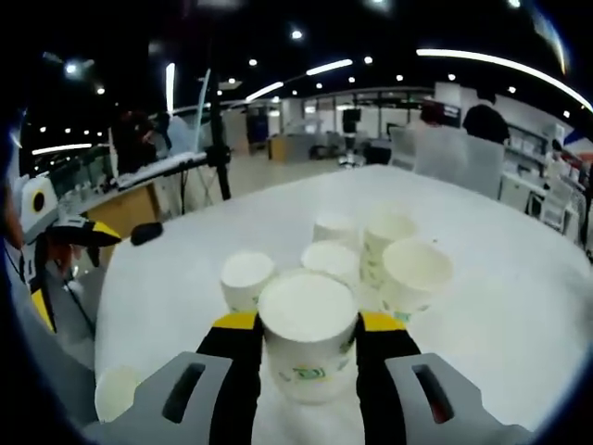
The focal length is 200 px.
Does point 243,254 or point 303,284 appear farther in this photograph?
point 243,254

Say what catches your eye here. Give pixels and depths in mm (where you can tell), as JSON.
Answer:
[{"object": "lone cup", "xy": [116, 394]}, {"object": "dark stand pole", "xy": [218, 139], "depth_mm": 575}, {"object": "upright white paper cup", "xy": [308, 348], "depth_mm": 77}, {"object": "round white table", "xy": [519, 306]}]

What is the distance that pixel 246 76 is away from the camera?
3.806 metres

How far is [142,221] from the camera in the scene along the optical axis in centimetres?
129.3

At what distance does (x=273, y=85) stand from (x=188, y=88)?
239.0 centimetres

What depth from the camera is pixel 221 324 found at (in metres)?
0.083

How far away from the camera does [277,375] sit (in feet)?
0.340

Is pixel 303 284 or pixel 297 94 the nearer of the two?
pixel 303 284

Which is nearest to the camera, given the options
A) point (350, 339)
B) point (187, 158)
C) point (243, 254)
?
point (350, 339)

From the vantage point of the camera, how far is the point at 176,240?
36.0cm

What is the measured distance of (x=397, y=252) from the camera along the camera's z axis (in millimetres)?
170

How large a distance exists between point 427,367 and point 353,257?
0.130 meters

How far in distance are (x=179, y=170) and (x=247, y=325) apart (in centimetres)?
50.3

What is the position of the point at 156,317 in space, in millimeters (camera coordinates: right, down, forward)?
(-200, 123, 184)

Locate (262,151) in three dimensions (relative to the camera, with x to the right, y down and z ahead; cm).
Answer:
(-124.8, -214.1, 531.7)

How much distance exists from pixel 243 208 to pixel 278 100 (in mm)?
5394

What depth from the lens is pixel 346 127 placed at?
4.221 metres

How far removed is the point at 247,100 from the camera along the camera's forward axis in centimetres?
461.5
